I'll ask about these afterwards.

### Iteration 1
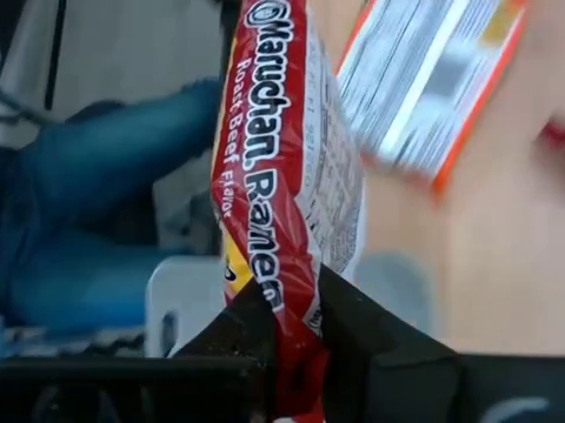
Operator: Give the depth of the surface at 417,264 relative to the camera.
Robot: about 27.9 cm
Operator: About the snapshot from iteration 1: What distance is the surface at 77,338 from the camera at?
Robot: about 45.0 cm
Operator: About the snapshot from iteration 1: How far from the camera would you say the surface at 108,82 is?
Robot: about 140.2 cm

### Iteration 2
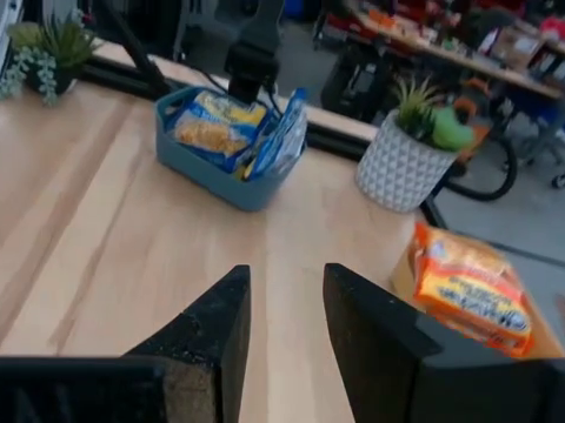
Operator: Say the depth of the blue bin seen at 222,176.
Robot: about 49.0 cm
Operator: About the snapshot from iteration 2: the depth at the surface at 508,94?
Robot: about 348.1 cm
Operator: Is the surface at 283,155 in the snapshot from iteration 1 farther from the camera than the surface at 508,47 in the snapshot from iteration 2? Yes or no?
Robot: no
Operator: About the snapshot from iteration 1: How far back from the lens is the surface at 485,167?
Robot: about 26.8 cm
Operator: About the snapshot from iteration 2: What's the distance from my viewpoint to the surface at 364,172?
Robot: about 66.7 cm
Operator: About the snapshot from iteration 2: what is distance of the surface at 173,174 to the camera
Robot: about 52.4 cm
